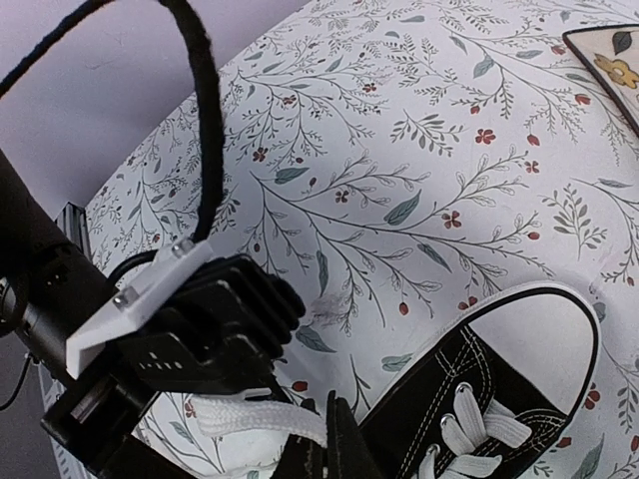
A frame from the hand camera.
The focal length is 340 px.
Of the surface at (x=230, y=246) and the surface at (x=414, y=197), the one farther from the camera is the surface at (x=230, y=246).
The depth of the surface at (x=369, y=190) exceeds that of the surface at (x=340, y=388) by 0.058 meters.
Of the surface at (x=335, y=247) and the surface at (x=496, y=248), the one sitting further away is the surface at (x=335, y=247).
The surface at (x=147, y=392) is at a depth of 0.113 meters.
